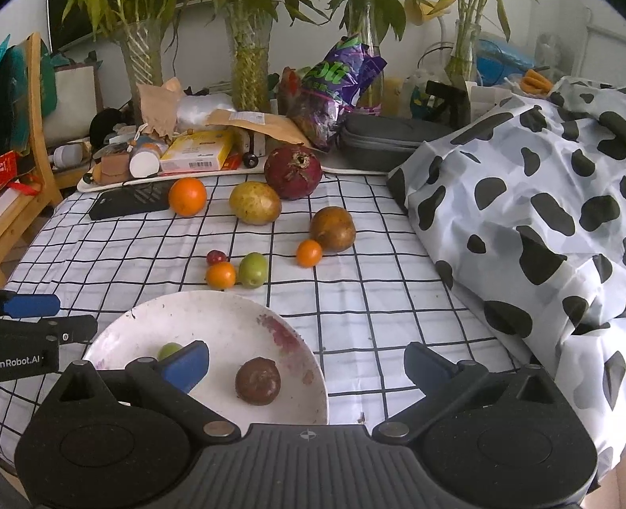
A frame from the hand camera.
So how far away from us is the white plate at (232, 313) in this picture? A rough figure will do. 0.24 m
So how far away from us is the yellow mango at (254, 202) in this picture? A rough figure will do. 0.33 m
So how far away from us is the small red fruit at (217, 256) in this picture? A rough figure will do. 0.30 m
So how far away from us is the purple bag at (339, 86) in this picture? A rough figure will do. 0.44 m
